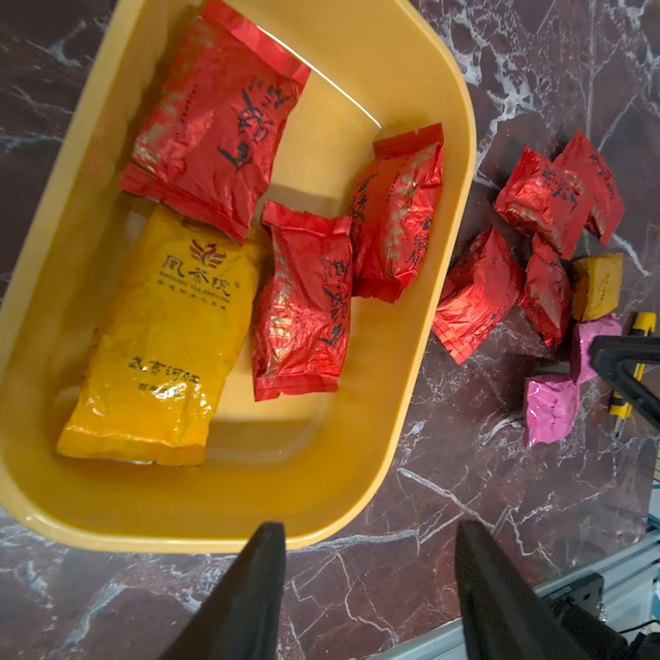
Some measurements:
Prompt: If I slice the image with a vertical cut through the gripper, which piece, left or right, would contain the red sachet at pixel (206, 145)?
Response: left

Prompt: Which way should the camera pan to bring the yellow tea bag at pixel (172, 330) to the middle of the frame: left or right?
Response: left

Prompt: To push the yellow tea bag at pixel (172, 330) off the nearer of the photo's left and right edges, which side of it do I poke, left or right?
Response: right

